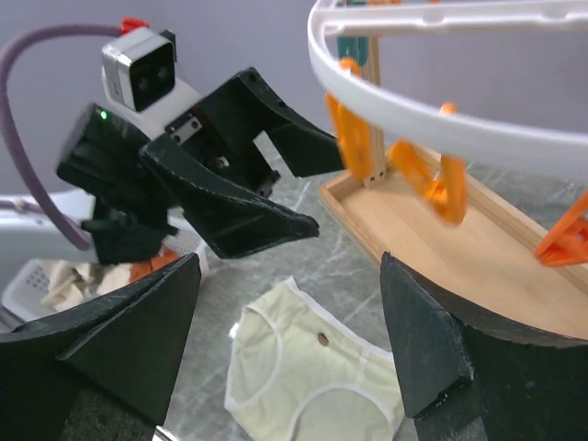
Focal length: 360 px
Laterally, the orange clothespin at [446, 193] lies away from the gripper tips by 7.4 centimetres to the right.
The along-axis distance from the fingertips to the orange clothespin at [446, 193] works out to 3.9 centimetres.
